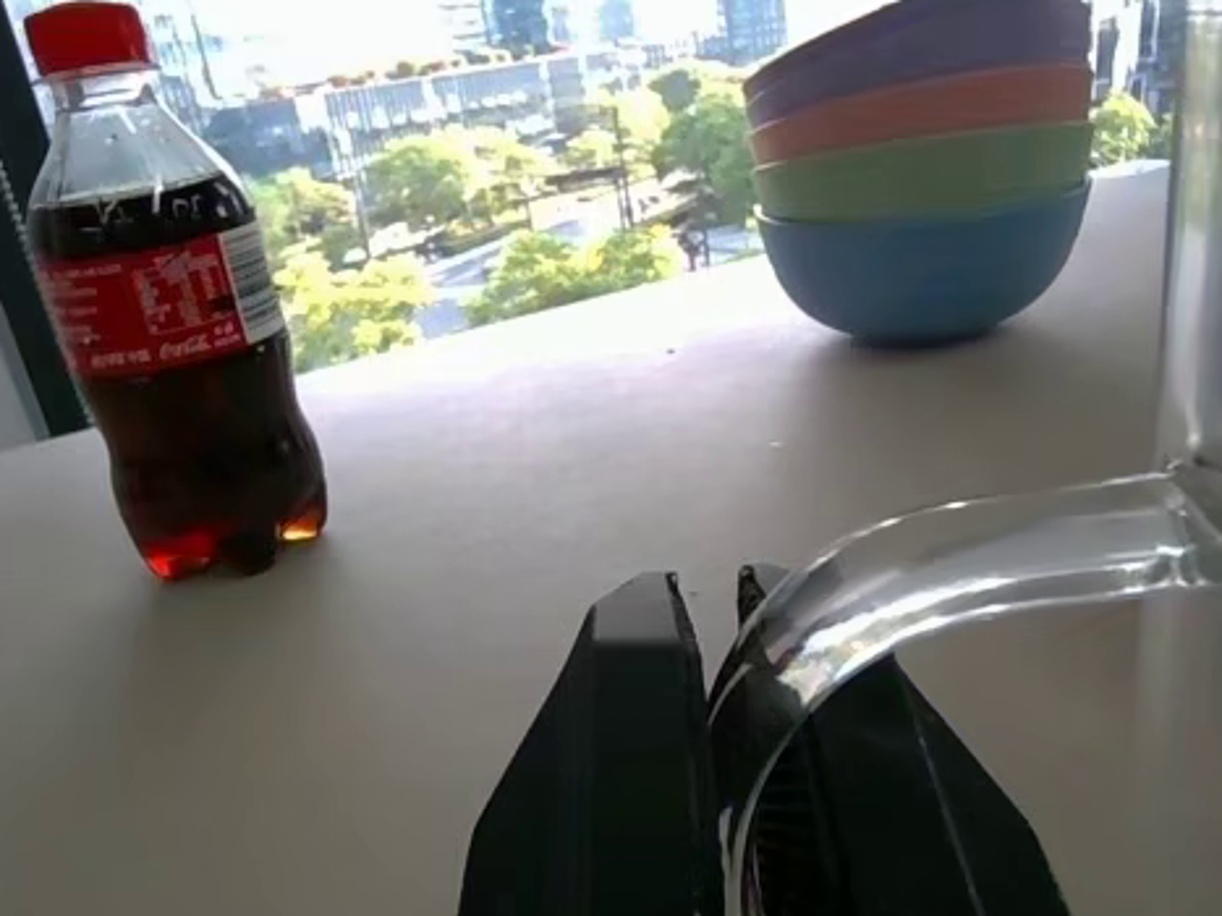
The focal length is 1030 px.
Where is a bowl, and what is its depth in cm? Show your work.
Pixel: (851, 273)
Endpoints: (784, 286), (1065, 259)
Apparent span = sqrt((1065 - 784)**2 + (286 - 259)**2) = 282 px
Actual span ~ 10.7 cm
Distance = focal length * actual span / apparent span = 1030 * 10.7 / 282 = 39.1 cm
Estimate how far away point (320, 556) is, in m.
0.303
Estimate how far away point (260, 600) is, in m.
0.280
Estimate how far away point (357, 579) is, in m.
0.286
